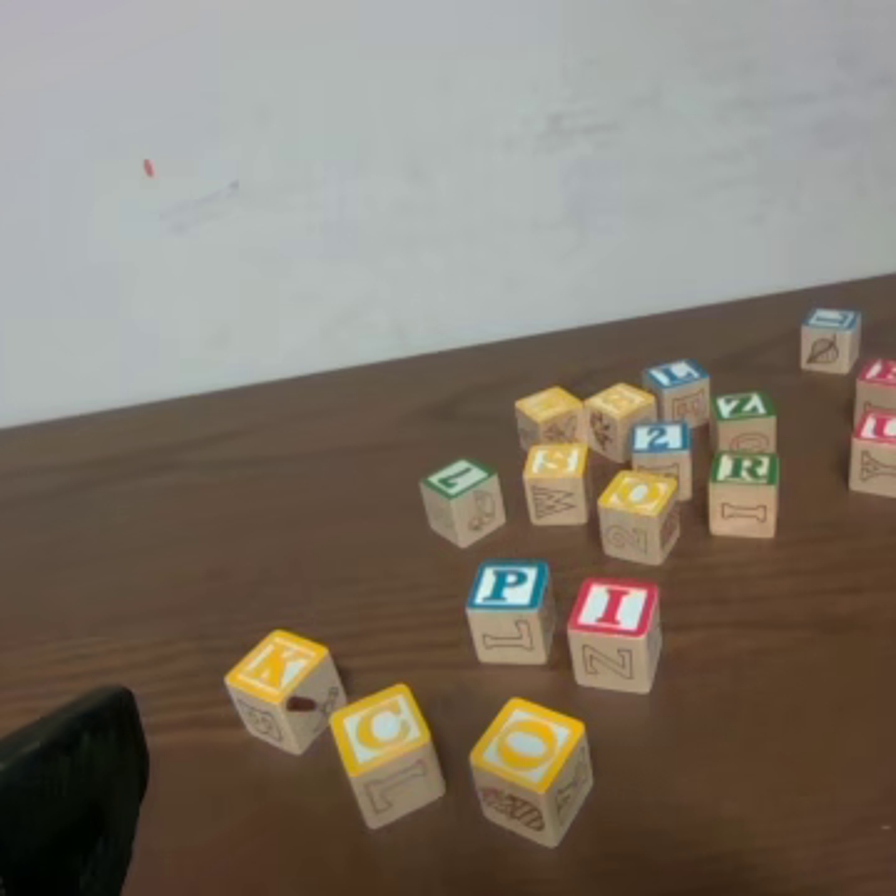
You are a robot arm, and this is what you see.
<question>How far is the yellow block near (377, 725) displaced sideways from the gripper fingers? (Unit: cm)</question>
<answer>left by 5.0cm</answer>
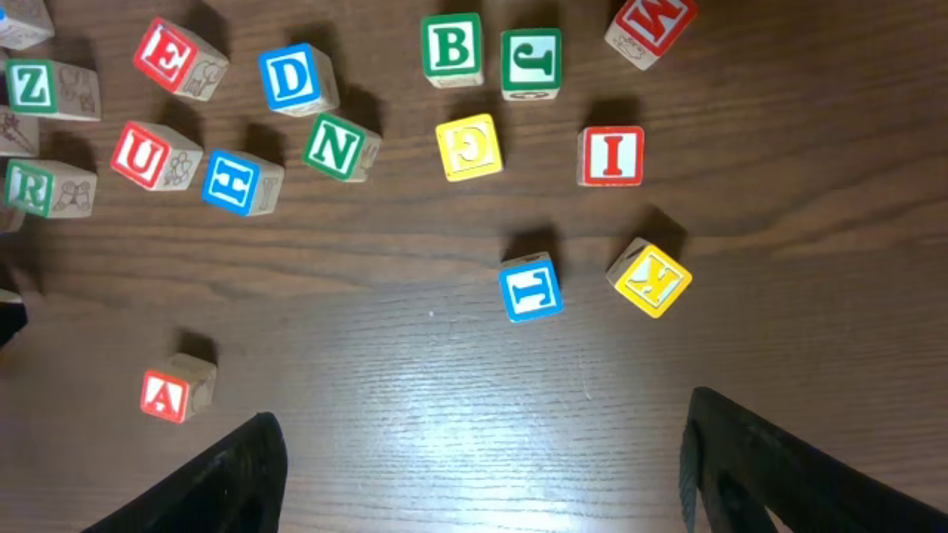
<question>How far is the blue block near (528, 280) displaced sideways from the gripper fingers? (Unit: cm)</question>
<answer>right by 3.1cm</answer>
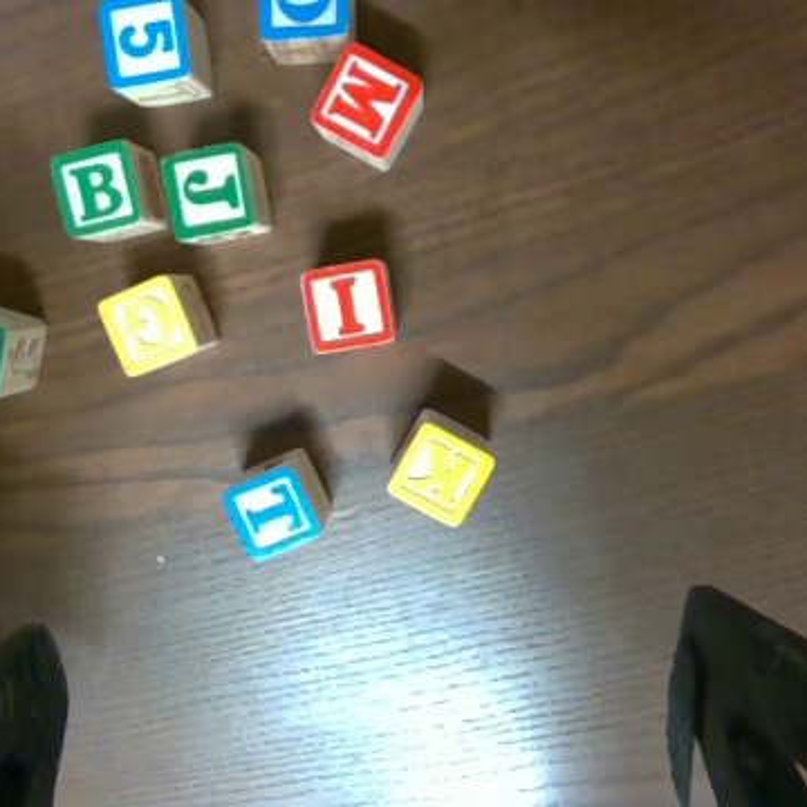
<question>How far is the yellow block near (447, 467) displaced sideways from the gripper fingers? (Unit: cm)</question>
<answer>right by 3.5cm</answer>
